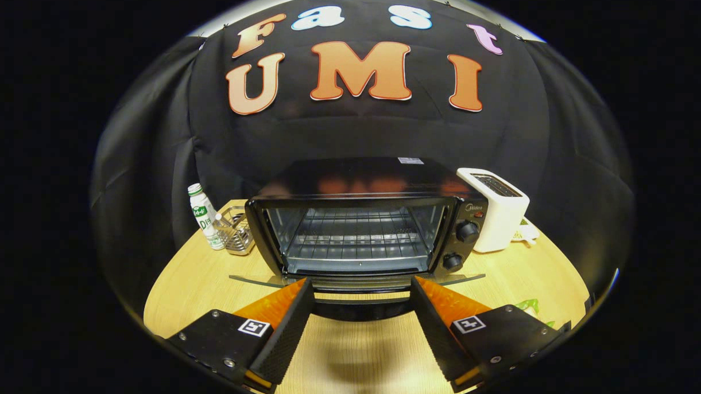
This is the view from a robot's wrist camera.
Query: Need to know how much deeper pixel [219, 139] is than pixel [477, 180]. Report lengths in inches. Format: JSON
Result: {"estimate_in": 13.2}
